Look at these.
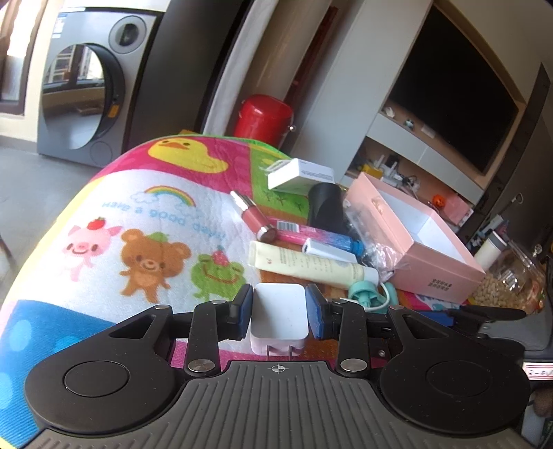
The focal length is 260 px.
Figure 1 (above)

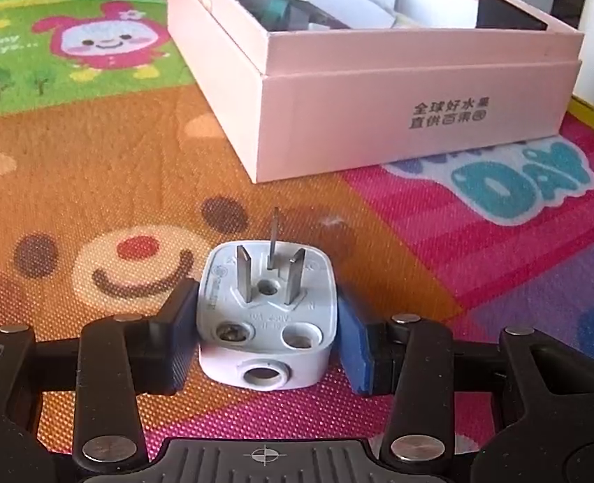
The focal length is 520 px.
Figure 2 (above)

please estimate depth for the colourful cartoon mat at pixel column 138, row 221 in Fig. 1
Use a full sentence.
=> The colourful cartoon mat at pixel column 138, row 221 in Fig. 1 lies at roughly 20.0 cm from the camera.
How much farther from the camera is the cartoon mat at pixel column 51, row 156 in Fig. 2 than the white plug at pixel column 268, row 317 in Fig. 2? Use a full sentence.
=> The cartoon mat at pixel column 51, row 156 in Fig. 2 is more remote from the camera than the white plug at pixel column 268, row 317 in Fig. 2 by 9.2 cm.
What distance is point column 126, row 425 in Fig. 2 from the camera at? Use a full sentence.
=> Point column 126, row 425 in Fig. 2 is at a depth of 6.8 cm.
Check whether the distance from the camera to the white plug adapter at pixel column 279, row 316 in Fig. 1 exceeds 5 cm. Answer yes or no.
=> yes
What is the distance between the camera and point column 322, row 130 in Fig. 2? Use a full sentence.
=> Point column 322, row 130 in Fig. 2 has a depth from the camera of 21.6 cm.
